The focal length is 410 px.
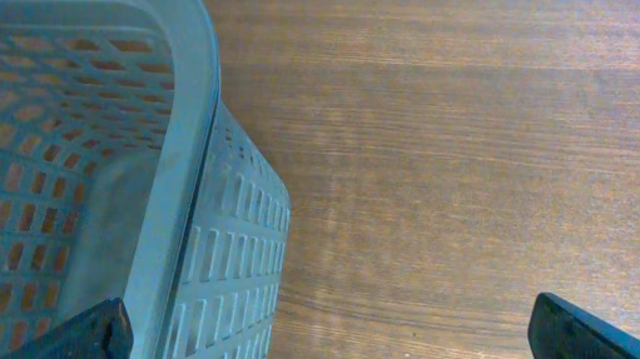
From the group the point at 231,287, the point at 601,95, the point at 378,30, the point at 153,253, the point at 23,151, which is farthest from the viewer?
the point at 378,30

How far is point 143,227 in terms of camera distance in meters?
0.15

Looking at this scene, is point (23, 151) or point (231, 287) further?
point (23, 151)

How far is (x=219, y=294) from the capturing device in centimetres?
23.4

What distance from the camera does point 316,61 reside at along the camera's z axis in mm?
467

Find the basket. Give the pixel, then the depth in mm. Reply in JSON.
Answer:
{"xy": [197, 113], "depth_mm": 155}

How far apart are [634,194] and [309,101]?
33.1 cm

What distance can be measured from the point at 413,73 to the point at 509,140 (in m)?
0.12

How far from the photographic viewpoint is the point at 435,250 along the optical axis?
391 millimetres

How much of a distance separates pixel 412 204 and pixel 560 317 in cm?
32.6

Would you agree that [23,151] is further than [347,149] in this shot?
No

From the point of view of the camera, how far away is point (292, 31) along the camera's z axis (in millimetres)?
484

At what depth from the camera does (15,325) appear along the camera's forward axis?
1.230 feet

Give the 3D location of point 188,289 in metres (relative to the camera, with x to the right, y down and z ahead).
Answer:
(-0.060, 0.050, 0.189)

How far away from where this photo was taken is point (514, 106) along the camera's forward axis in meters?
0.40

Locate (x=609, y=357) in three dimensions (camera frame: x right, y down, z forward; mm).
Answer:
(51, 31, 69)

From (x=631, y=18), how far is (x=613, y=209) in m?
0.20

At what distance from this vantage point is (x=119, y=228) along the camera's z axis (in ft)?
1.48
